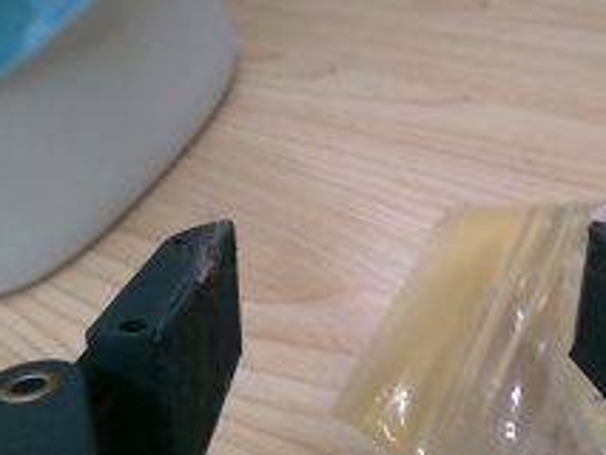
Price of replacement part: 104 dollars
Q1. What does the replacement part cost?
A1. The replacement part costs 104 dollars.

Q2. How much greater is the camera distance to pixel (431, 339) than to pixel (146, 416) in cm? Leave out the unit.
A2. 11.2

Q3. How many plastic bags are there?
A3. There is one plastic bag.

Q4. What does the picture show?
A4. A dark gripper is open over a light wood-grain surface, with a shiny see-through plastic bag on the right and part of a pale, rounded object at the upper left.

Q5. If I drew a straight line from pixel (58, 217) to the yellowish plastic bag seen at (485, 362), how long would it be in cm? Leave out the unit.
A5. 15.7

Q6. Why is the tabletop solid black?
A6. The tabletop isn't black; it has a light wood-grain look.

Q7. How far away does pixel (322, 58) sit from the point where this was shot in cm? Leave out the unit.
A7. 28.8

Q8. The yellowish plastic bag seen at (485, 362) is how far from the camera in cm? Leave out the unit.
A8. 17.7

